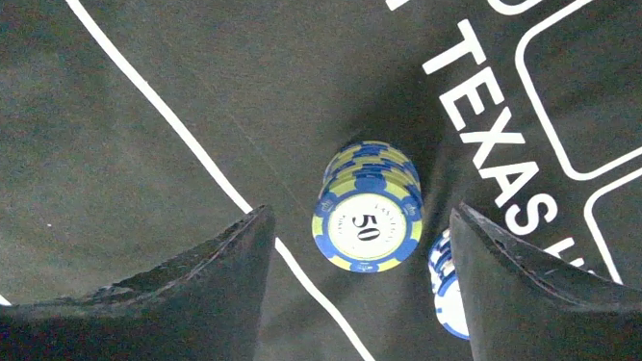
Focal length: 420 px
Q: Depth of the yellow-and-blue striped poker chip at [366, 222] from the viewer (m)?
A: Approximately 0.150 meters
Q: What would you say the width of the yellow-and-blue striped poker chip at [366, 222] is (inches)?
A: Approximately 1.6 inches
